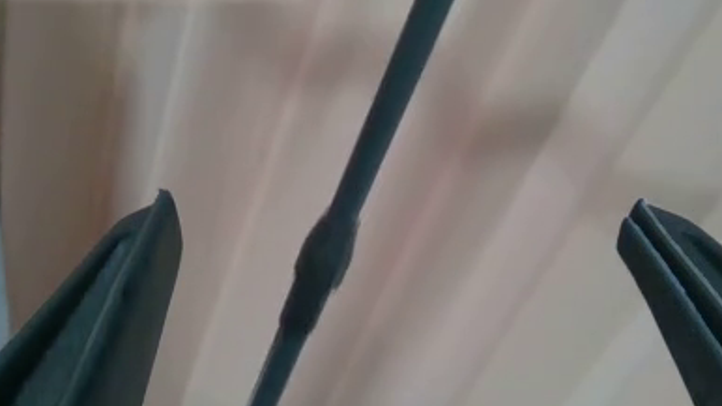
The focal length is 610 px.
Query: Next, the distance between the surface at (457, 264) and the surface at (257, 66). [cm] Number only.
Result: 27.1
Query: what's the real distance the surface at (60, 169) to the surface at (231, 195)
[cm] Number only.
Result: 18.2
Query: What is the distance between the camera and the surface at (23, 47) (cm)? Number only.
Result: 57.4
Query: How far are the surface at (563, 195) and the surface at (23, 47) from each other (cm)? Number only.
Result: 51.2
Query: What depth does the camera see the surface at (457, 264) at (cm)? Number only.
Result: 61.5
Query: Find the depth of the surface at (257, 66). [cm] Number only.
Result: 55.4
